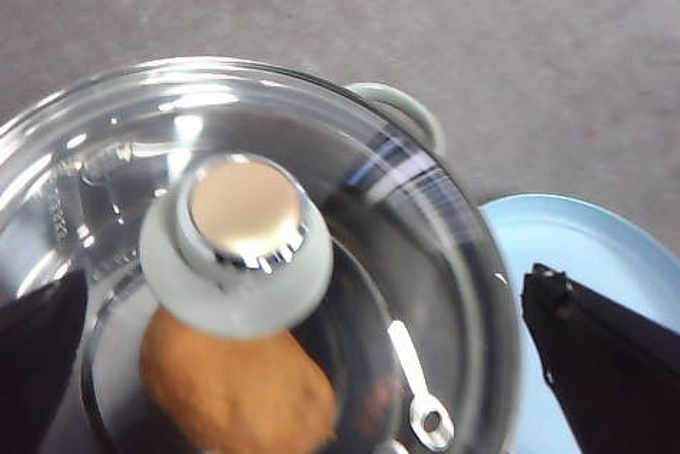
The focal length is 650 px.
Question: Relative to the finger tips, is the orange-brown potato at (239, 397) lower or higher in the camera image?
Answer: lower

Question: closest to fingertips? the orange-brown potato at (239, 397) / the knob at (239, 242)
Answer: the knob

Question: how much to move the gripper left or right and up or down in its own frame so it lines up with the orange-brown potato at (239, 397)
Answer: left by 2.9 cm, down by 12.1 cm

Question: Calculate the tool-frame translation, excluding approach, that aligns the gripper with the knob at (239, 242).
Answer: left by 2.3 cm, down by 3.2 cm

